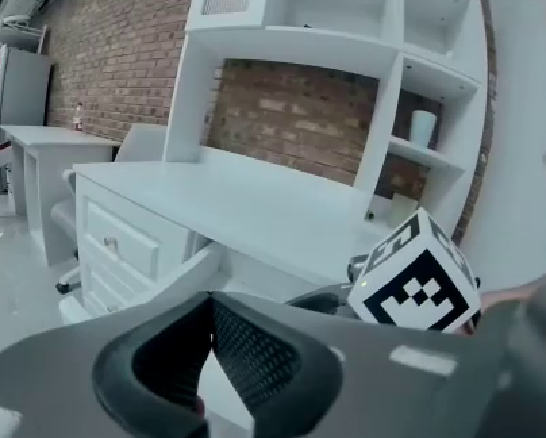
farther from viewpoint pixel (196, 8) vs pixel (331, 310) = Pixel (196, 8).
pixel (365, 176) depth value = 64.7 centimeters.
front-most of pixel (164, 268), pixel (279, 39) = Pixel (164, 268).
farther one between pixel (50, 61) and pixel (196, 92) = Pixel (50, 61).
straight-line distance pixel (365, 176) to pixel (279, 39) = 52.5 centimeters.
